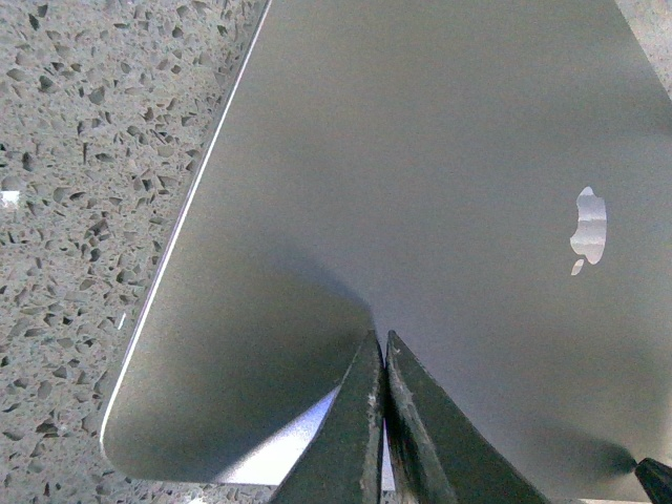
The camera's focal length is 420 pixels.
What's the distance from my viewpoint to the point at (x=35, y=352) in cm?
7.6cm

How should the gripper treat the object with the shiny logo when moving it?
Hold it gently but securely, keep it level, and avoid scratching, bending or dropping it.

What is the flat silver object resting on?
It is resting on a grey speckled surface.

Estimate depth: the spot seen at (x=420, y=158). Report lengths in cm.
10.9cm

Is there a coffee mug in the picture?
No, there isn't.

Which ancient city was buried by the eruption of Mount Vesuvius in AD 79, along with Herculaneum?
Pompeii

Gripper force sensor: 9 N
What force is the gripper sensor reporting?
The gripper force sensor is reporting 9 N.

